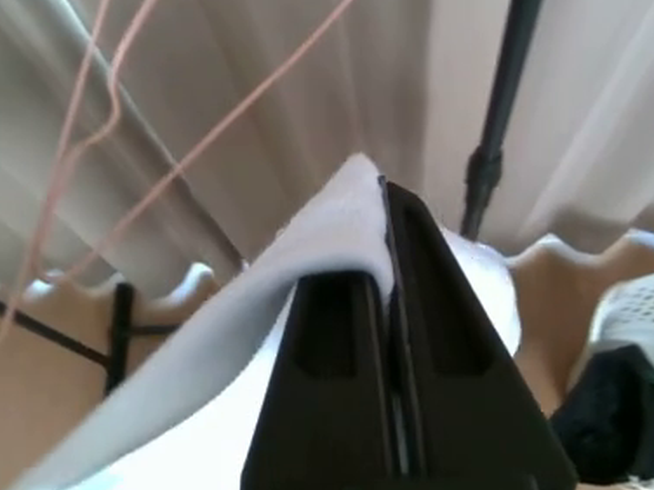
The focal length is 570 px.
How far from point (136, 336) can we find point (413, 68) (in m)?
1.006

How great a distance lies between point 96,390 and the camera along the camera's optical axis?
53.88 inches

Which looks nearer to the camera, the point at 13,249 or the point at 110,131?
the point at 110,131

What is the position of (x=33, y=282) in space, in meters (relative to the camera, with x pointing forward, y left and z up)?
(1.497, 0.771, -0.098)

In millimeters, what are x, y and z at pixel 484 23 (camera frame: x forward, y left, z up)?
(673, -192, 269)

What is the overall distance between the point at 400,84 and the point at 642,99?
1.253ft

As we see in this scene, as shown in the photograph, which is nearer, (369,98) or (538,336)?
(369,98)

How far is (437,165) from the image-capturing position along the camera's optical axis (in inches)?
37.55

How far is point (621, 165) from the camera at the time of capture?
99.5cm

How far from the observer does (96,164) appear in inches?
38.47

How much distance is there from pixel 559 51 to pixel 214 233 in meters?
0.708

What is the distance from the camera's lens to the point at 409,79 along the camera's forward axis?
2.452 ft

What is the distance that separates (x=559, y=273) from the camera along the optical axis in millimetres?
1340

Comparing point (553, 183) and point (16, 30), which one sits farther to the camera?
point (553, 183)

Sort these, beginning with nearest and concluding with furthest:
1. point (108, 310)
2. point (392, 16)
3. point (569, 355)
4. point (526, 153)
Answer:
point (392, 16) → point (526, 153) → point (569, 355) → point (108, 310)

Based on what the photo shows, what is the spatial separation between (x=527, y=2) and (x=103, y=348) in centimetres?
132.8

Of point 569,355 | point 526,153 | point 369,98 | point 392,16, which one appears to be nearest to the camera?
point 392,16

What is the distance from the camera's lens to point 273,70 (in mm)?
702

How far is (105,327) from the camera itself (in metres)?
1.433

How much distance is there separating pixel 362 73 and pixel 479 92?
18.1 cm

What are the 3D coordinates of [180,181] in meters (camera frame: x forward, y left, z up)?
(0.956, 0.246, 0.108)

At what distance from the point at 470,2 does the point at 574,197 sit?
2.194ft

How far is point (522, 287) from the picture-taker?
1339 millimetres
